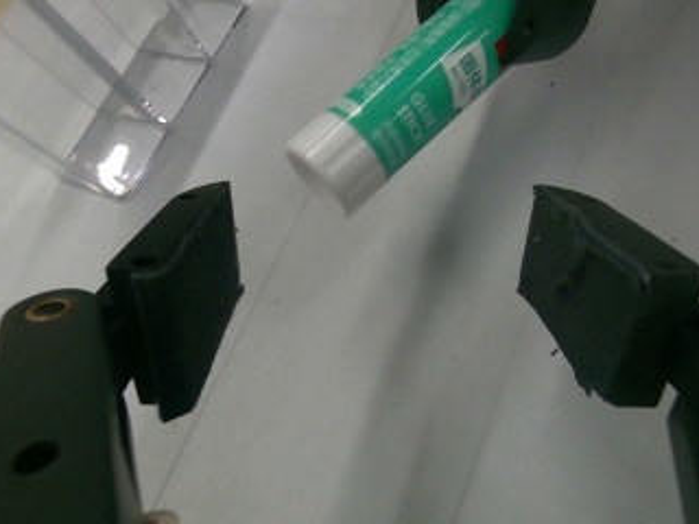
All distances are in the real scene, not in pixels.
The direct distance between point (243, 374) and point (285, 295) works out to 32 millimetres.
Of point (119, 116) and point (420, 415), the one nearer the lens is point (420, 415).
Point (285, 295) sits 175 millimetres from the camera.
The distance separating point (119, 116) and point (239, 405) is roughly 156 millimetres.
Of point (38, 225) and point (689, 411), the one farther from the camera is point (38, 225).
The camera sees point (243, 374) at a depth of 168 millimetres.
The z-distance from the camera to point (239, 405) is 164 millimetres.
